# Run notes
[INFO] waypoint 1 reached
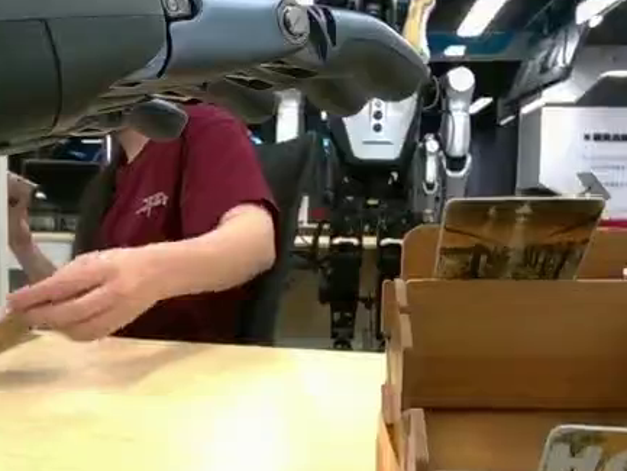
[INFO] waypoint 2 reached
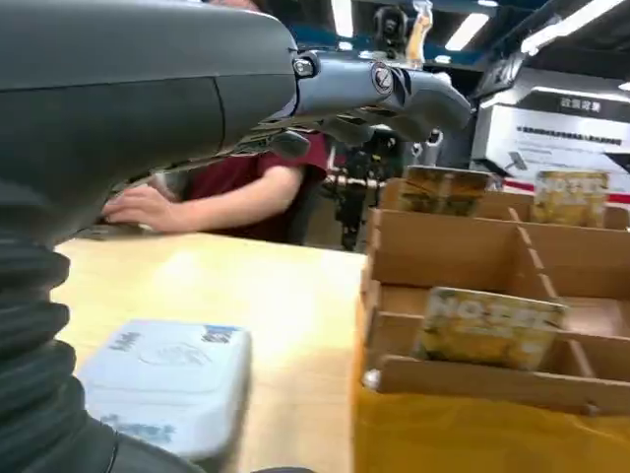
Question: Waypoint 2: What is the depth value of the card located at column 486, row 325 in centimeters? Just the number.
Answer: 15.6

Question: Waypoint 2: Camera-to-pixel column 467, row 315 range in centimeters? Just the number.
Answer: 15.5

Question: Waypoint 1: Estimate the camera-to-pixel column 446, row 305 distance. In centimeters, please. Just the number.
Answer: 23.0

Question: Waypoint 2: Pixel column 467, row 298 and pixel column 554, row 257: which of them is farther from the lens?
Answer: pixel column 554, row 257

